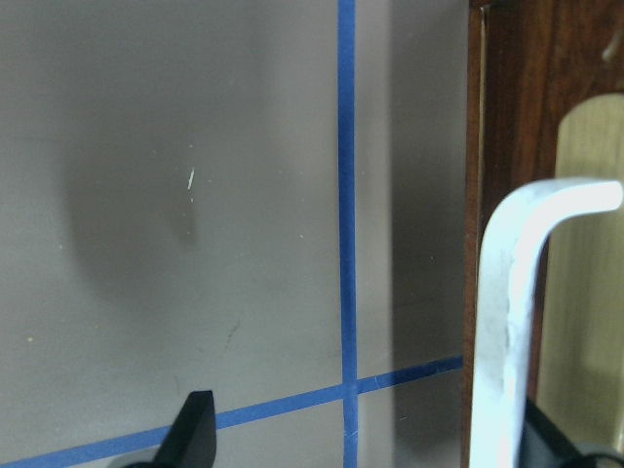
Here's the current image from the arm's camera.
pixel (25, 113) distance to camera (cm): 19.3
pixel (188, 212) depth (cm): 22.6
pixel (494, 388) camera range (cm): 13.4
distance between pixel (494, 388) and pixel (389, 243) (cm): 14.6
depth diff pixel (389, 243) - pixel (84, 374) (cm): 5.1
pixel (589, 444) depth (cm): 14.5
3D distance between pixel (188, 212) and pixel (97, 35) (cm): 8.7
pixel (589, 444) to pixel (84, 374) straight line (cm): 21.7
